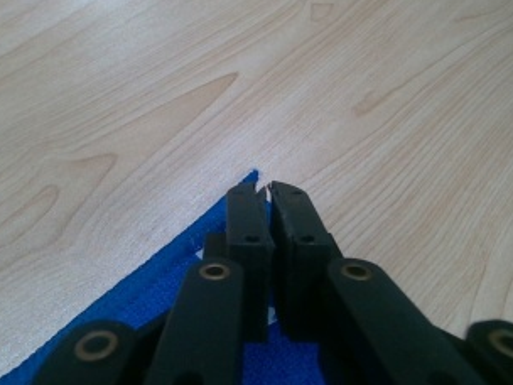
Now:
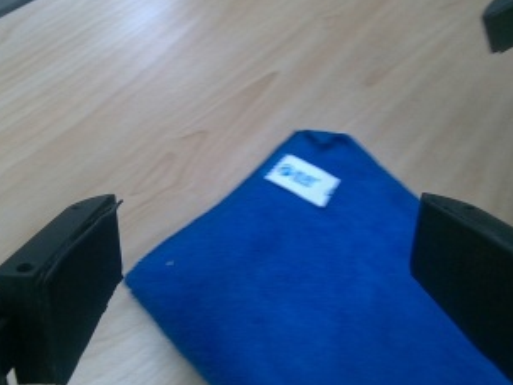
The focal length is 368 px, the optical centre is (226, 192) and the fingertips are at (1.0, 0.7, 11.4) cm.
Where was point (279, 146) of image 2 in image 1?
[224, 194]
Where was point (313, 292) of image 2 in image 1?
out of view
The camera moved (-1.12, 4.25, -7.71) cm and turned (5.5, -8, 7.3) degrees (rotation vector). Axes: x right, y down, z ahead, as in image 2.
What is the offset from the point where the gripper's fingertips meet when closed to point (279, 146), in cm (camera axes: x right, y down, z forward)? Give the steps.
In image 1: (224, 194)
Lens distortion: small
Corrected for the turn = (224, 194) rotated by (-5.5, 8, -7.3) degrees = (278, 227)
Parallax in y = 227 - 146 = 81 px
Pixels from centre = 227 - 192 = 35 px
Depth = (focal length * move down - pixels from centre * move ahead) / parallax = (368 * 4.25 - 35 * (-7.71)) / 81 = (1564 - (-269.85)) / 81 = 1833.85 / 81 = 22.6 cm
Right of the camera = (x - centre x) * depth / focal length = (279 - 226) * 22.6 / 368 = 3.3 cm
Down from the camera = (y - centre y) * depth / focal length = (146 - 192) * 22.6 / 368 = -2.8 cm
From the fingertips = (right, down, depth) - fingertips = (3.3, -2.8, 22.6) - (1.0, 0.7, 11.4) = (2.3, -3.5, 11.2) cm
Between the fingers? no
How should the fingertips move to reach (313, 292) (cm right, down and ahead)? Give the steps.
In image 1: out of view, so can't triangulate
Depth ≈ 18.4 cm
Right of the camera = (x - centre x) * depth / focal length = (313 - 226) * 18.4 / 368 = 4.3 cm
Down from the camera = (y - centre y) * depth / focal length = (292 - 192) * 18.4 / 368 = 5.0 cm
From the fingertips = (right, down, depth) - fingertips = (4.3, 5.0, 18.4) - (1.0, 0.7, 11.4) = (3.3, 4.3, 7.0) cm
Between the fingers? no
